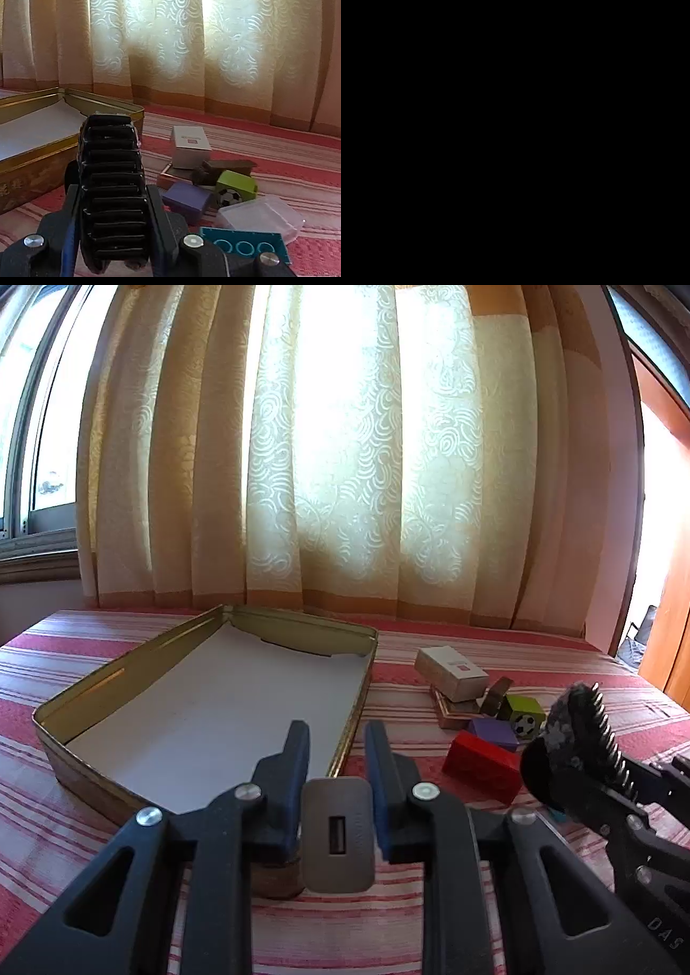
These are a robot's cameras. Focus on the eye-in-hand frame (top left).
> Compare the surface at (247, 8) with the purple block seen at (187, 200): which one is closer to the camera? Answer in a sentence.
The nearer one is the purple block seen at (187, 200).
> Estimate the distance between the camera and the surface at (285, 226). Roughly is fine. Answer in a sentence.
Its depth is about 0.21m.
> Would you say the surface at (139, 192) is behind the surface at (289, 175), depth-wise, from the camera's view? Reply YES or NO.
NO
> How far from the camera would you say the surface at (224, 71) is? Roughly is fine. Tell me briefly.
0.52m.
